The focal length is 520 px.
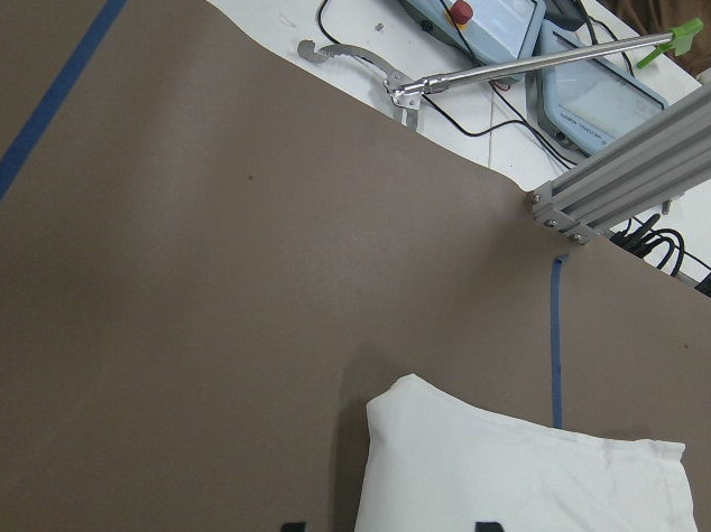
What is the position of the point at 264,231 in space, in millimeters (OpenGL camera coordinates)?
(-59, 22, -336)

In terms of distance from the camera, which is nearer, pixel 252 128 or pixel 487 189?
pixel 252 128

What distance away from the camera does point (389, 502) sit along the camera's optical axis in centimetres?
30.6

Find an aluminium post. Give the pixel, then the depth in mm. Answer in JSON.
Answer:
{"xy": [624, 176], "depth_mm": 414}

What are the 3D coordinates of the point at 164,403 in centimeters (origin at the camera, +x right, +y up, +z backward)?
(-9.8, -7.1, -26.8)

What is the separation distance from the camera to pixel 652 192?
0.419m

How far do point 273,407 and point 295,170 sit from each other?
164 mm

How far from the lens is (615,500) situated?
0.396 m

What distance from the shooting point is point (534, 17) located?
79.0 centimetres

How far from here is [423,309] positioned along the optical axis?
1.234 ft

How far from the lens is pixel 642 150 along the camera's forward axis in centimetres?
38.7

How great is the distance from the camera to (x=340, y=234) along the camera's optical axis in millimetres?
365

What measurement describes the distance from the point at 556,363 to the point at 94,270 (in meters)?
0.344

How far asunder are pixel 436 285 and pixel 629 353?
21.7 cm

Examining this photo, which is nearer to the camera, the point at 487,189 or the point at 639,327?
the point at 487,189

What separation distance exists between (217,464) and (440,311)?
189mm

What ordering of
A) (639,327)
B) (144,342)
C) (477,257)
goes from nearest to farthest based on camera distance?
1. (144,342)
2. (477,257)
3. (639,327)

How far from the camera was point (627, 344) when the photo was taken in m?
0.478
